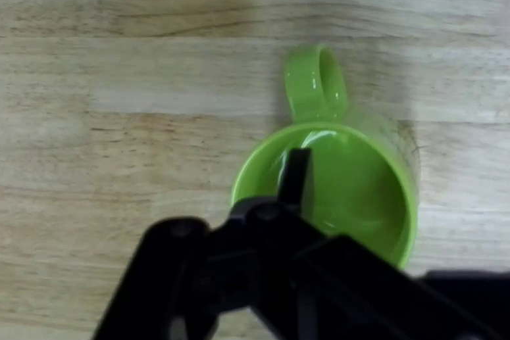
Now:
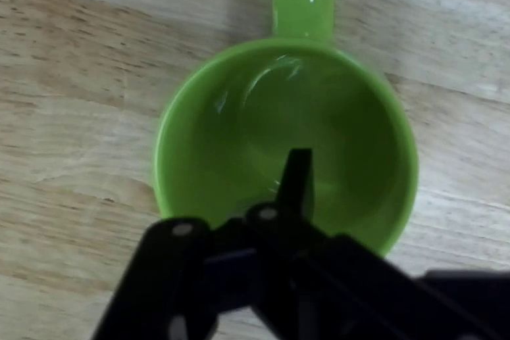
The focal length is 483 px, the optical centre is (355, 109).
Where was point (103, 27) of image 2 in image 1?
[187, 133]
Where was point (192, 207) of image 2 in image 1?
hidden
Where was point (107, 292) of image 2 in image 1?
[226, 338]
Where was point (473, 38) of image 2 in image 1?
[464, 77]
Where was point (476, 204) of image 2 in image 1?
[503, 213]
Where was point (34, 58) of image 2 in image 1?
[144, 165]
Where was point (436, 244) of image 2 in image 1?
[478, 253]
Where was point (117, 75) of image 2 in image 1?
[203, 165]
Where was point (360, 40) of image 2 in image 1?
[375, 99]
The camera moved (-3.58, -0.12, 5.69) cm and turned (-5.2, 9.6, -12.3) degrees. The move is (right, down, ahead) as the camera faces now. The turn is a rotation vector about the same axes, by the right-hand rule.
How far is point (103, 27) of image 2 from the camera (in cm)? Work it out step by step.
Match in image 1: (187, 133)
Lens distortion: small
With the camera's turn undone = (187, 133) rotated by (5.2, -9.6, 12.3) degrees = (93, 41)
Shift in y = 41 - 27 = 14 px
Pixels from centre = 41 - 109 = -68 px
Depth = (focal length * move down - pixels from centre * move ahead) / shift = (483 * (-0.12) - (-68) * 5.69) / 14 = (-57.96 - (-386.92)) / 14 = 328.96 / 14 = 23.5 cm
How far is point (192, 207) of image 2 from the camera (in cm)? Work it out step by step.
Match in image 1: hidden, so can't triangulate
Estimated depth: about 17.2 cm
